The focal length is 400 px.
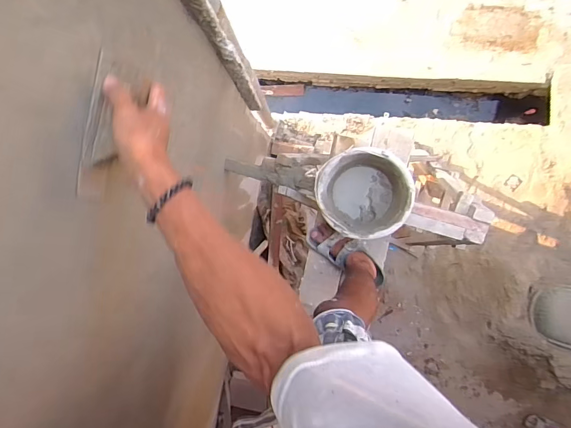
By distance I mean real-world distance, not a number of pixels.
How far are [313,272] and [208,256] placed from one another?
3.057ft

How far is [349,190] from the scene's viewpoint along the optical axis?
132.4 cm

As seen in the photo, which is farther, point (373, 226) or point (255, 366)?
point (373, 226)

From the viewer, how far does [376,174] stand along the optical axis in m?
1.225

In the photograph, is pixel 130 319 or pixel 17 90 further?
pixel 130 319

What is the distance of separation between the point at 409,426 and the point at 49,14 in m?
0.409

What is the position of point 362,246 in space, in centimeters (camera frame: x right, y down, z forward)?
(23.3, 10.1, 123.4)

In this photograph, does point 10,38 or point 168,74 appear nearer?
point 10,38

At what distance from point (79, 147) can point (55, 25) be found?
121 millimetres

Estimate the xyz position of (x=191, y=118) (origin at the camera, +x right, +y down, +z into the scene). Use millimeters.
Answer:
(-202, -206, 841)

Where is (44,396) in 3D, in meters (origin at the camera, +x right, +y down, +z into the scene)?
(-0.279, 0.211, 0.440)

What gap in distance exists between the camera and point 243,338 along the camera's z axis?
0.373 m

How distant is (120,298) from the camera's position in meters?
0.625

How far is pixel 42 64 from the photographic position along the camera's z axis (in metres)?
0.328

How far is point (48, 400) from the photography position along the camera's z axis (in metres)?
0.452

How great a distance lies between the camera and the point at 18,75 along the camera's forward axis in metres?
0.301

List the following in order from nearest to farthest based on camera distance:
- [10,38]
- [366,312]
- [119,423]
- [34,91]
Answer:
1. [10,38]
2. [34,91]
3. [119,423]
4. [366,312]

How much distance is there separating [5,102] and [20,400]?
0.992ft

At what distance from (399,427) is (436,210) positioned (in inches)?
47.31

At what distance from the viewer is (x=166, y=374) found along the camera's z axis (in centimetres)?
104.9

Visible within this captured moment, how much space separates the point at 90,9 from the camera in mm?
383

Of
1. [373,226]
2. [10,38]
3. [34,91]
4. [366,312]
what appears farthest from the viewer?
[373,226]

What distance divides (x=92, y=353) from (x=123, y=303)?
0.097 meters
